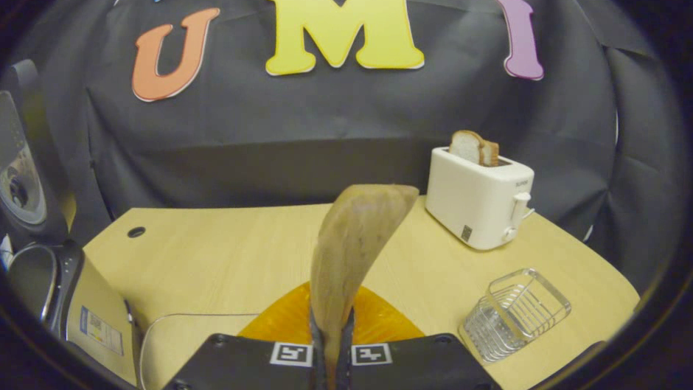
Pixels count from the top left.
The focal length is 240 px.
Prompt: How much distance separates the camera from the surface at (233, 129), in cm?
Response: 52.1 centimetres

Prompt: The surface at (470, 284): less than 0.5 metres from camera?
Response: yes

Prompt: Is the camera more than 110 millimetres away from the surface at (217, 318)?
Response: yes

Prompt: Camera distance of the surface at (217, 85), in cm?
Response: 47.9 centimetres

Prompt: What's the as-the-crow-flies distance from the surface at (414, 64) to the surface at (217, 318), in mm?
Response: 629 millimetres

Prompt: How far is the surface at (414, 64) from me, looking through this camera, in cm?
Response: 44.6 centimetres

